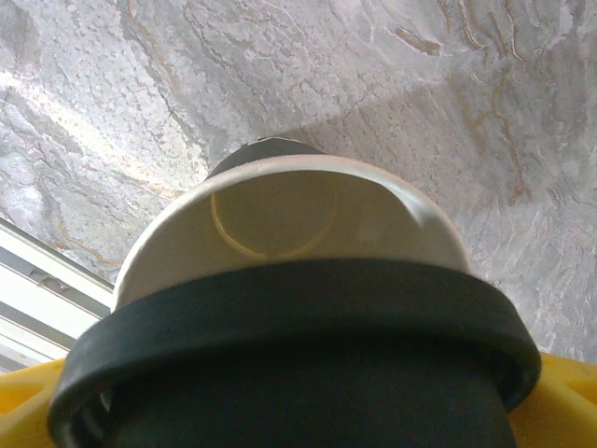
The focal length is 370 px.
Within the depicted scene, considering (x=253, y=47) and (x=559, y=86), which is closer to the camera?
(x=253, y=47)

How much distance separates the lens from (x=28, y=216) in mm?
177

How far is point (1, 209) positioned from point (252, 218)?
0.397ft

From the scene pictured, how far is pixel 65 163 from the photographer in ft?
0.558

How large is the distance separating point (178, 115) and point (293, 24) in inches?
2.59

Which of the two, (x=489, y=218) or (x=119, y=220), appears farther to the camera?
(x=489, y=218)

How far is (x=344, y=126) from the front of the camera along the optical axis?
18.1 cm

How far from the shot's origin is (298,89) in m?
0.171

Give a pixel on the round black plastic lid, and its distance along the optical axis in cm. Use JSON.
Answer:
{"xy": [298, 327], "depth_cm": 5.0}

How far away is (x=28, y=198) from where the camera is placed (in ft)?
0.570

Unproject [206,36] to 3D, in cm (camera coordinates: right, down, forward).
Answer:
(-4.1, -8.2, 15.8)

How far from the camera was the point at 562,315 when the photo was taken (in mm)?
249

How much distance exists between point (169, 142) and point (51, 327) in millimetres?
128

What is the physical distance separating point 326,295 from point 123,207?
0.525ft

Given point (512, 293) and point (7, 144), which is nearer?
point (7, 144)

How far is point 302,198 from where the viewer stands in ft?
0.598

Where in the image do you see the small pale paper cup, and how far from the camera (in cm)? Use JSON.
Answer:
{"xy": [280, 219], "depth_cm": 18.5}

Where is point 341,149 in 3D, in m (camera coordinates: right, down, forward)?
(0.021, -0.038, 0.185)

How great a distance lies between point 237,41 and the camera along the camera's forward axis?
0.160 meters
